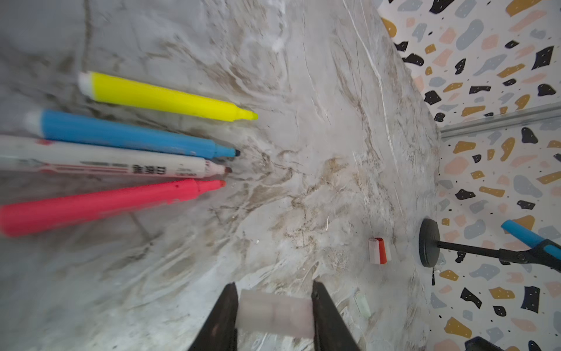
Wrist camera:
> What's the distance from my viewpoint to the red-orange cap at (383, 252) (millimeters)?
330mm.
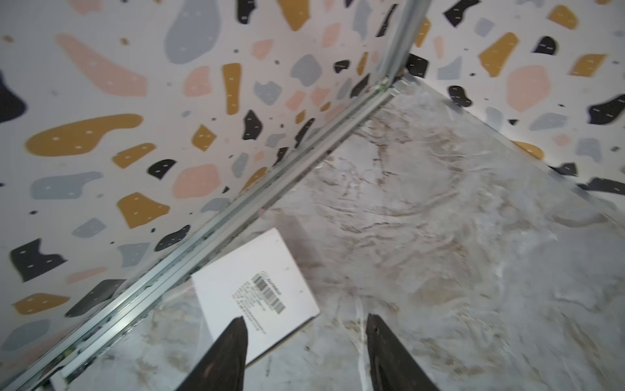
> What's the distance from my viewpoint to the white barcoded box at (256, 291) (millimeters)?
203mm.
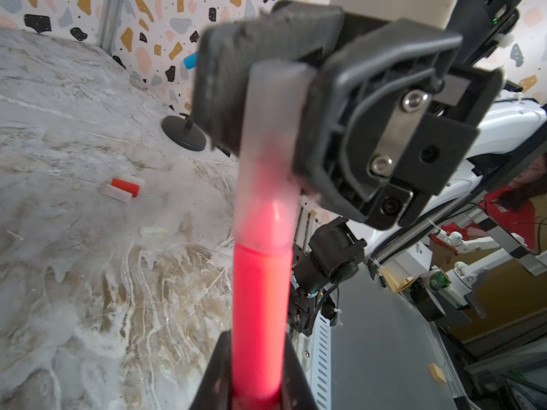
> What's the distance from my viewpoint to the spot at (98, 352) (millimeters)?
204mm.
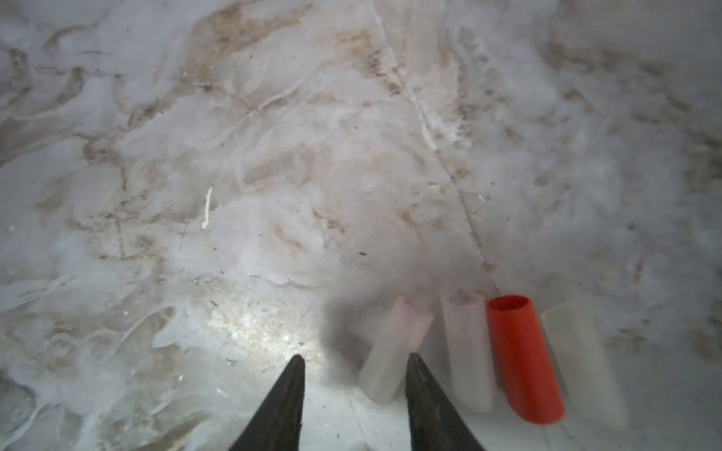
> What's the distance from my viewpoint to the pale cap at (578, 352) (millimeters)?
95mm.
